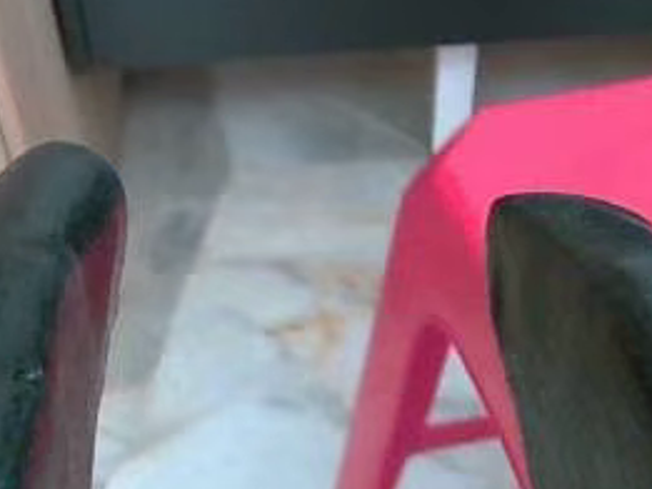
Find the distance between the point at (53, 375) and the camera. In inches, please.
2.6
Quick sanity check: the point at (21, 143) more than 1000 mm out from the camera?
No.
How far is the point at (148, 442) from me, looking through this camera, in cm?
88.3
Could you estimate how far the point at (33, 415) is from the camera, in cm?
6.3
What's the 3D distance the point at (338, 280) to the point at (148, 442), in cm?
24.9
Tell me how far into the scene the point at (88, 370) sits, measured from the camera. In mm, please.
83
